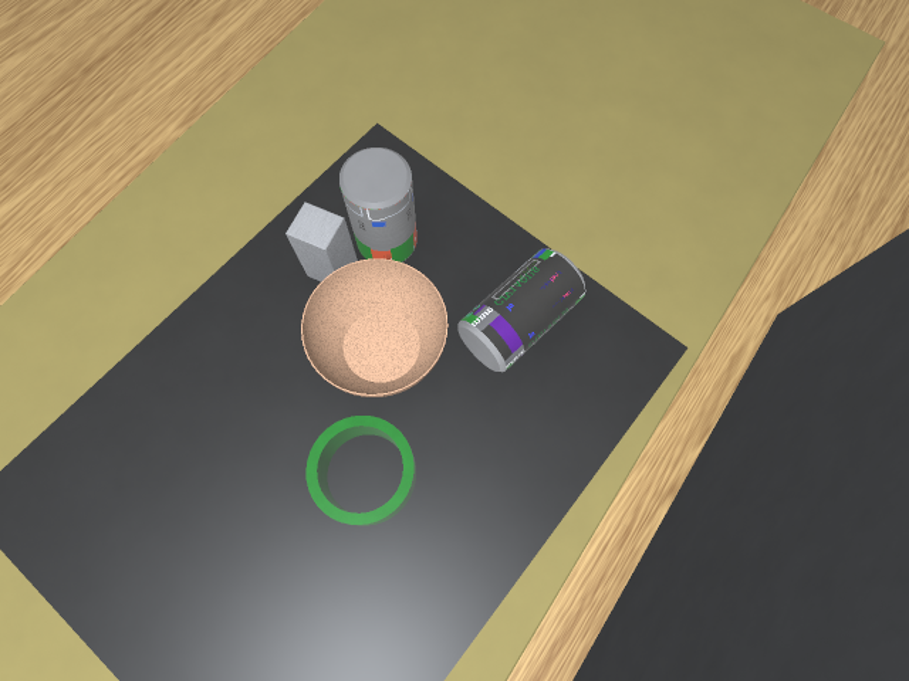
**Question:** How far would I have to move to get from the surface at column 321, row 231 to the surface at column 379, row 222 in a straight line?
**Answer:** Roughly 5.5 cm

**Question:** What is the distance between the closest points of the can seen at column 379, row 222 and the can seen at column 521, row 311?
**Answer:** Roughly 10.0 cm

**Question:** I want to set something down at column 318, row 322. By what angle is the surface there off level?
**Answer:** Roughly 68°

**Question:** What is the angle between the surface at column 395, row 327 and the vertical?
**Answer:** Roughly 90°

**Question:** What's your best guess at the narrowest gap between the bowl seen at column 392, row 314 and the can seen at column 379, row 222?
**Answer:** Roughly 2.2 cm

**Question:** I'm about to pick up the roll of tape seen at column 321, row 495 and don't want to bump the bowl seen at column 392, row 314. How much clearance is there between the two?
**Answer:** Roughly 1.7 cm

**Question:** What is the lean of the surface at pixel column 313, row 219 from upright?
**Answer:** Roughly 90°

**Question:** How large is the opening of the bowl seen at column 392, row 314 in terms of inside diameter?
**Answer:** Roughly 13.3 cm

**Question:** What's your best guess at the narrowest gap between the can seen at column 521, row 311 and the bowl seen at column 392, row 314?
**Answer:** Roughly 1.5 cm

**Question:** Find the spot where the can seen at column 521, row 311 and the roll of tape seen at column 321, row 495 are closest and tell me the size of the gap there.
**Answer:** Roughly 11.0 cm

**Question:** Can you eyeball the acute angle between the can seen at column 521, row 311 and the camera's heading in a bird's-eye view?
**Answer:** Roughly 43°

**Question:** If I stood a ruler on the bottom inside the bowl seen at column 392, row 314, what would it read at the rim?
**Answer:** Roughly 6.3 cm

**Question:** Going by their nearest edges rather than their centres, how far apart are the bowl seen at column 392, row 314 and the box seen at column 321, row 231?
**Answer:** Roughly 0.9 cm

